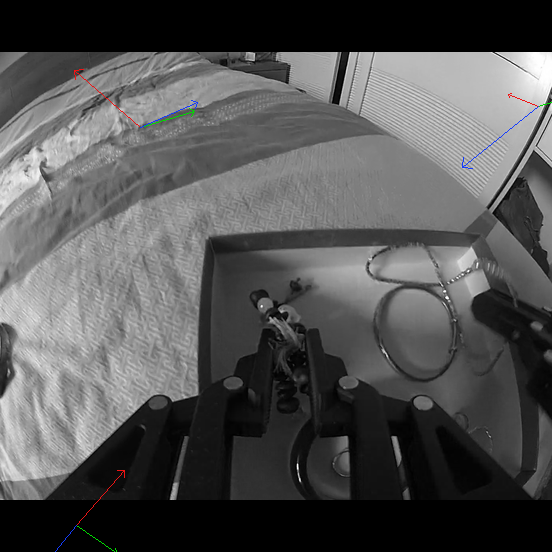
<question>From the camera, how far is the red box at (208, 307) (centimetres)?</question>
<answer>Approximately 11.9 centimeters.</answer>
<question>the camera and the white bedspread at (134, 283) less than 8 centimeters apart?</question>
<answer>No.</answer>
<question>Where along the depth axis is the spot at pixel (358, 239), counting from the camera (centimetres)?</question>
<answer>Approximately 14.3 centimeters.</answer>
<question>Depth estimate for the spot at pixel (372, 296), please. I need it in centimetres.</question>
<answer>Approximately 15.4 centimeters.</answer>
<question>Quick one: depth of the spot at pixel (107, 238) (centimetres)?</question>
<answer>Approximately 16.9 centimeters.</answer>
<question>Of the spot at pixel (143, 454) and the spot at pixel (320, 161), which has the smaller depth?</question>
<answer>The spot at pixel (143, 454).</answer>
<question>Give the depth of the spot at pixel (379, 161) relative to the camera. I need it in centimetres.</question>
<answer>Approximately 24.8 centimeters.</answer>
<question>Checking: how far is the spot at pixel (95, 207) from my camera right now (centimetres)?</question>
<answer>Approximately 19.0 centimeters.</answer>
